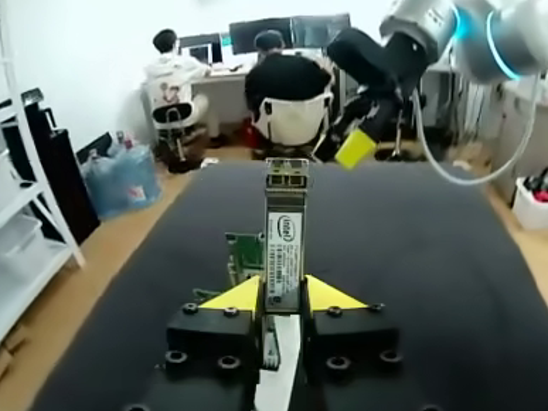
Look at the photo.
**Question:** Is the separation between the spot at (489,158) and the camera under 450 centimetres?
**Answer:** Yes

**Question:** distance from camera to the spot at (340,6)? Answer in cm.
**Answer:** Around 229 centimetres

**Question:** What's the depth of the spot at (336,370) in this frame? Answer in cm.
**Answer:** Around 7 centimetres

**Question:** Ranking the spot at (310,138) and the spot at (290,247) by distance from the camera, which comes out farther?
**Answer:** The spot at (310,138)

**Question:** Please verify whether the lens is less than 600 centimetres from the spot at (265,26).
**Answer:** Yes

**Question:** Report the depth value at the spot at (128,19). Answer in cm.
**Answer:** Around 213 centimetres

